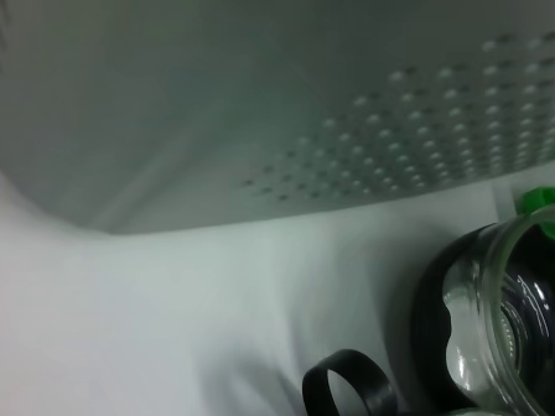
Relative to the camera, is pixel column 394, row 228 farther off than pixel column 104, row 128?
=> yes
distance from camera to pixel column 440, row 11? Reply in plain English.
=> That's 10.7 centimeters.
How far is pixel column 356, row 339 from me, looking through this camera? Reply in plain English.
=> 24.8 centimeters or so.
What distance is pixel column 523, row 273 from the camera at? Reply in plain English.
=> I'd say 26.8 centimeters.
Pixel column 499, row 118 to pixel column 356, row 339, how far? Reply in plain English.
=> About 10.2 centimeters, straight-line.
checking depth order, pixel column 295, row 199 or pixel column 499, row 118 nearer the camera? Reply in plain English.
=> Pixel column 499, row 118.
